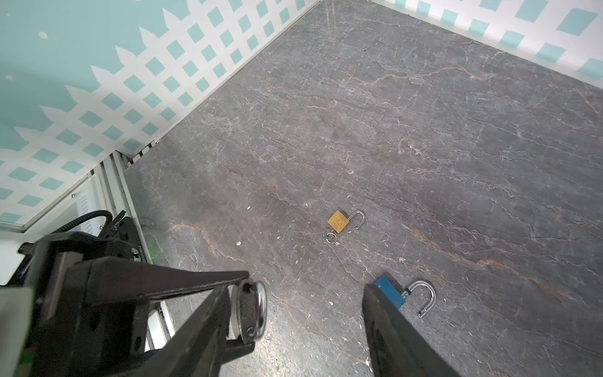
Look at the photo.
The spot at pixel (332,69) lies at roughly 458 mm from the camera.
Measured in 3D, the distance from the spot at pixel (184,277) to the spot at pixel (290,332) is 231 mm.
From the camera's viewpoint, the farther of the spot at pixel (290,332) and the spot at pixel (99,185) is the spot at pixel (99,185).
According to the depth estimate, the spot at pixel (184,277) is 121 mm from the camera.
